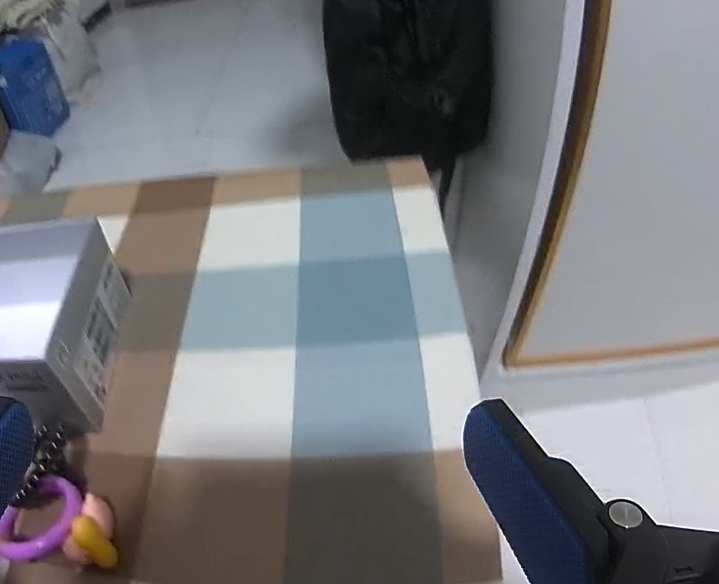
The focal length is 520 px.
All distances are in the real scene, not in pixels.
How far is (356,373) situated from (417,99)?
1.001 feet

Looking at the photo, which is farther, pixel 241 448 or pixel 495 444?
pixel 241 448

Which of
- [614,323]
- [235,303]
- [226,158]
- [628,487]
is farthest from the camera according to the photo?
[226,158]

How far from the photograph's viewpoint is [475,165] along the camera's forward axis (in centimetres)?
60.5

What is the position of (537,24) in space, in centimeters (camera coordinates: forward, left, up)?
(34.6, -14.8, 20.0)

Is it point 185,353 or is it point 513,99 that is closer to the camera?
point 185,353

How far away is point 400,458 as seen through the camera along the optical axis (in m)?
0.220

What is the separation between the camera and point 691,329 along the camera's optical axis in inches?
22.99

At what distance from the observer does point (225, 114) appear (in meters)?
1.278

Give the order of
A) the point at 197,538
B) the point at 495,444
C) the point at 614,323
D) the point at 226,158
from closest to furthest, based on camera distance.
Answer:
the point at 495,444 < the point at 197,538 < the point at 614,323 < the point at 226,158

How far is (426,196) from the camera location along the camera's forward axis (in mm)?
342

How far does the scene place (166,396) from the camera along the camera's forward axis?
0.243 metres

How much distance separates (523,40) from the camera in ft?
1.262

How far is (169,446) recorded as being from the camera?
0.223 m

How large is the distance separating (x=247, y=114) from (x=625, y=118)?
3.600ft

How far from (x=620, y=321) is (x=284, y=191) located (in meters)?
0.432

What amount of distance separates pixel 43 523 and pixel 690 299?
0.654 metres

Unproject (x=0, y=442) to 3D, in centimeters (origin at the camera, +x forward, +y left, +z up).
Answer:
(7.8, 6.7, -3.1)

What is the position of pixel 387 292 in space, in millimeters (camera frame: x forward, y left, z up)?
(287, -16, -1)

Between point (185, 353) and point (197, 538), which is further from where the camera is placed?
point (185, 353)

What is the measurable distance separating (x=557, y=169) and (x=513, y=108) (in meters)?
0.089

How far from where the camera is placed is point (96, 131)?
4.114 feet

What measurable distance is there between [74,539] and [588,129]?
0.416m
